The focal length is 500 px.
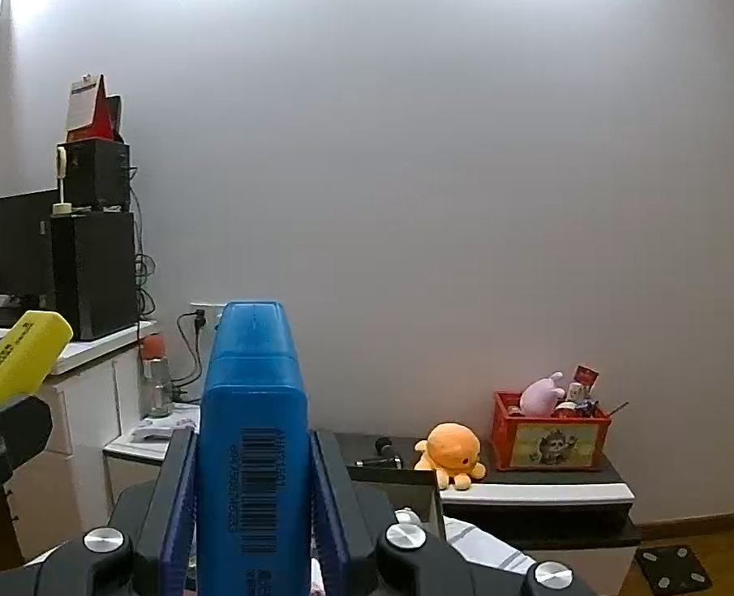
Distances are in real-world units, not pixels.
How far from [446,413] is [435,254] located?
1.608 feet

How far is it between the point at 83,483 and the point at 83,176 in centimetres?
87.3

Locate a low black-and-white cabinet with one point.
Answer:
(536, 495)

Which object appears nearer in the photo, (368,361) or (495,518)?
(495,518)

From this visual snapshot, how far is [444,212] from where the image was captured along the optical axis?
1462 mm

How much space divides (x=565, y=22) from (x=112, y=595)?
1.75m

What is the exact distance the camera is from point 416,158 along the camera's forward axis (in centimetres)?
144.8

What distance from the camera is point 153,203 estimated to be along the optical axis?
1.52 metres

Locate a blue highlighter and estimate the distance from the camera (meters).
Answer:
[252, 519], 0.095 meters

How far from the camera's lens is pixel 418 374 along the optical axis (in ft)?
4.99

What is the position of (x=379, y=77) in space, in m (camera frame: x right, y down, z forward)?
(0.066, -0.666, 1.423)

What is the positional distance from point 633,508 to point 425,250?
47.22 inches

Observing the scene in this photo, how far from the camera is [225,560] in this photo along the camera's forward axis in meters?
0.09

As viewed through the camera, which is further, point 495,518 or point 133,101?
point 133,101

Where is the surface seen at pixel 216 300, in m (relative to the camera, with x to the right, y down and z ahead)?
(-0.477, 0.007, 1.540)

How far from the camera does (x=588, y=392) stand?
142.8 cm

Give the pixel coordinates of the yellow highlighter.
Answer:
[0,370]

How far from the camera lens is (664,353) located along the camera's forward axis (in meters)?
1.46

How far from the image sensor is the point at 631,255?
1.44 metres

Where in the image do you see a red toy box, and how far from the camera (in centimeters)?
[547,438], 129.4 centimeters
